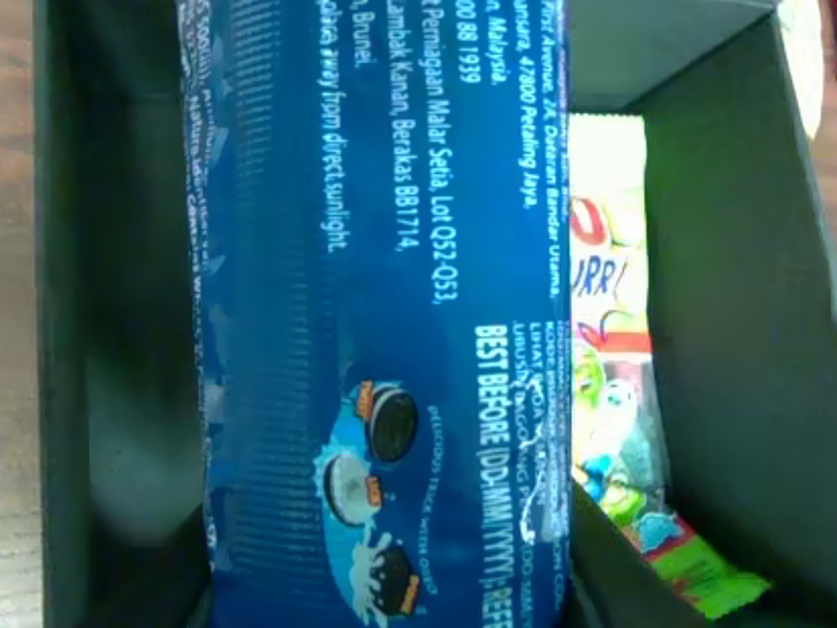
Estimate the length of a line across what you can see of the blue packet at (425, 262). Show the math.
True size ≈ 3.9 cm
Edges: (193, 264), (568, 262)
Size in pixels = sqrt((568 - 193)^2 + (264 - 262)^2) = 375 px
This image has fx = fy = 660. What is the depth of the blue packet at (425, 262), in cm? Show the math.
Distance = focal length * true size / size in pixels = 660 * 3.9 / 375 = 6.9 cm
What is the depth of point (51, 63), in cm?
13.7
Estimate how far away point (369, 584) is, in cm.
6.3
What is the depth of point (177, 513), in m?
0.083
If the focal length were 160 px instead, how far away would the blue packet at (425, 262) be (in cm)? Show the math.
Distance = focal length * true size / size in pixels = 160 * 3.9 / 375 = 1.7 cm
